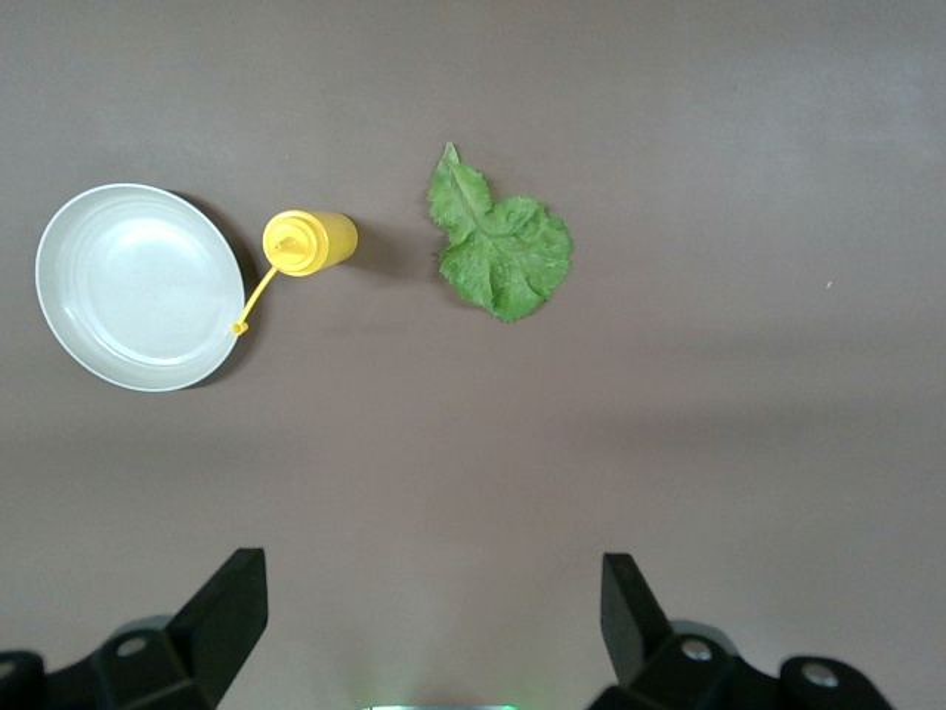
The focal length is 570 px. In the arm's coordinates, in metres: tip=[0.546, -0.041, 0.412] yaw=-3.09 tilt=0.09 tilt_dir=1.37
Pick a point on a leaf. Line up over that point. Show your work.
Leaf: at (507, 258)
Where the gripper would land: (471, 331)
Offset right in the picture ≈ 0.036 m
Offset up in the picture ≈ 0.072 m
Picture right, in the arm's axes = (cos(yaw), sin(yaw)) = (cos(-3.09), sin(-3.09)) = (-0.999, -0.052)
Picture up, in the arm's axes = (-sin(yaw), cos(yaw)) = (0.052, -0.999)
Move = offset right · picture right + offset up · picture up = 0.036 · (-0.999, -0.052) + 0.072 · (0.052, -0.999) = (-0.032, -0.074) m
Target = tip + move = (0.546, -0.041) + (-0.032, -0.074) = (0.514, -0.115) m
Length of the move = √((-0.032)² + (-0.074)²) = 0.081 m
Already lined up (within 0.02 m)? 0.081 ≥ 0.02, so no
